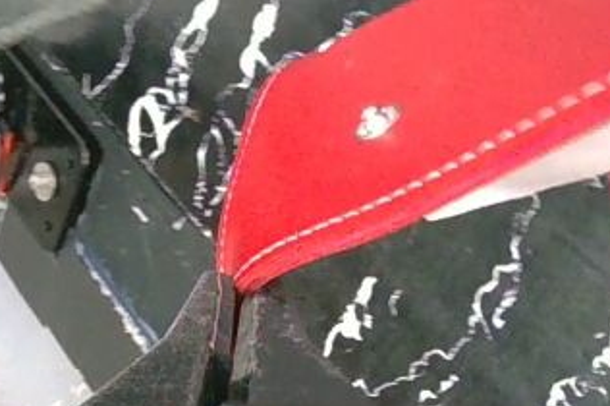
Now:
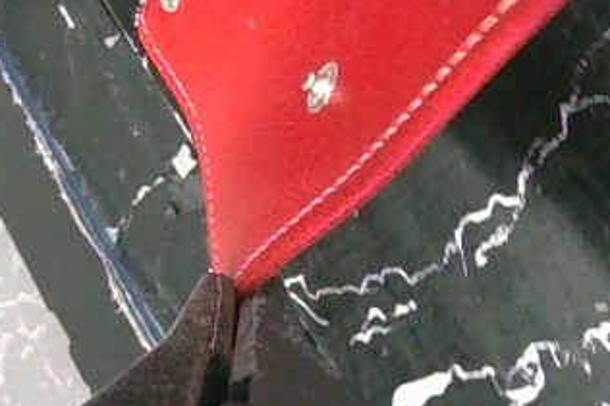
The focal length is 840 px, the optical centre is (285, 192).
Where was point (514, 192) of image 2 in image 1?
[511, 259]
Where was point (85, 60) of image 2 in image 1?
[159, 246]
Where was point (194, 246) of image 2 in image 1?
hidden
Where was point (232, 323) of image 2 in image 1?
on the gripper
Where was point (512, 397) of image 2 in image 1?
out of view
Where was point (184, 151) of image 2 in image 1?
hidden
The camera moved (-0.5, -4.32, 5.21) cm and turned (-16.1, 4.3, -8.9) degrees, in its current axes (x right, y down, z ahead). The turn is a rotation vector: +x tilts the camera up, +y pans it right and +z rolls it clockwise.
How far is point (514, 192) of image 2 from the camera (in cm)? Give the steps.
Match in image 1: (511, 259)
Lens distortion: small
With the camera's turn undone = (511, 259) rotated by (16.1, -4.3, 8.9) degrees = (452, 52)
Shift in y = 52 - 192 = -140 px
Pixels from centre = 52 - 192 = -140 px
Depth = (focal length * move down - pixels from centre * move ahead) / shift = (840 * (-4.32) - (-140) * 5.21) / (-140) = (-3628.8 - (-729.4)) / (-140) = -2899.4 / (-140) = 20.7 cm
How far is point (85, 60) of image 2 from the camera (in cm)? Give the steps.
Match in image 1: (159, 246)
Lens distortion: small
With the camera's turn undone = (159, 246) rotated by (16.1, -4.3, 8.9) degrees = (101, -20)
Shift in y = -20 - 60 = -80 px
Pixels from centre = -20 - 192 = -212 px
Depth = (focal length * move down - pixels from centre * move ahead) / shift = (840 * (-4.32) - (-212) * 5.21) / (-80) = (-3628.8 - (-1104.52)) / (-80) = -2524.28 / (-80) = 31.6 cm
